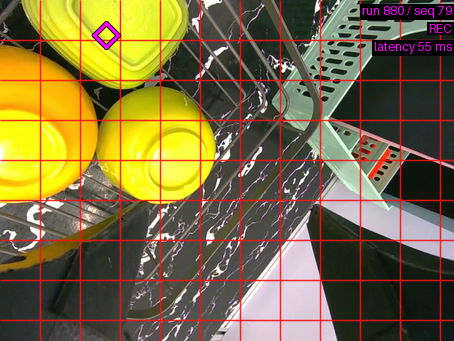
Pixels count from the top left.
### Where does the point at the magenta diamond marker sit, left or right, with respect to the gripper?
left

